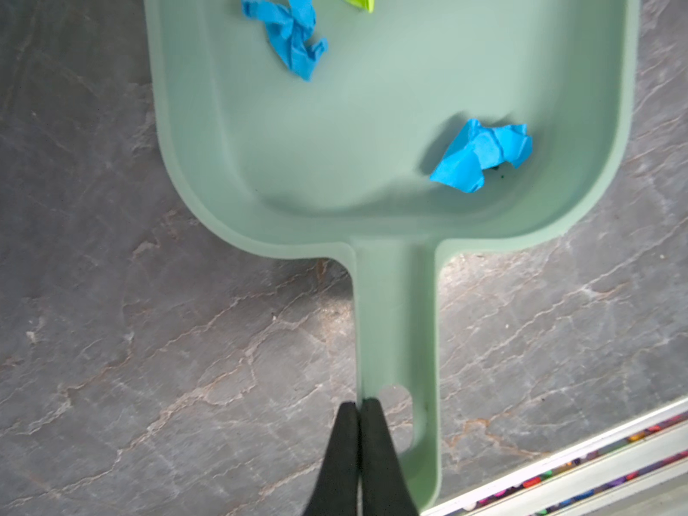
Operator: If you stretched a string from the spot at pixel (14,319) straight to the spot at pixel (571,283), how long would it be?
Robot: 25.8cm
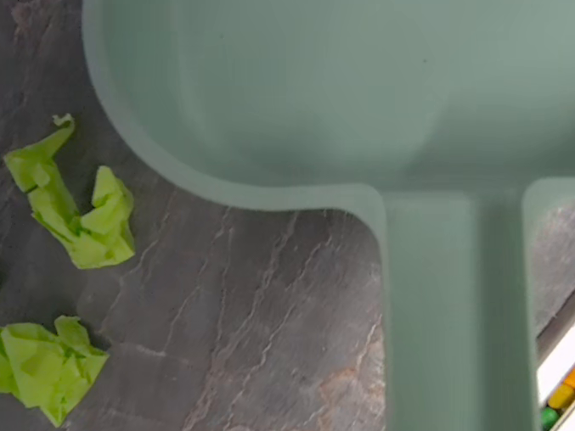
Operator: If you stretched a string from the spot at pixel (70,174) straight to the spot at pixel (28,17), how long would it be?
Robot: 4.2cm
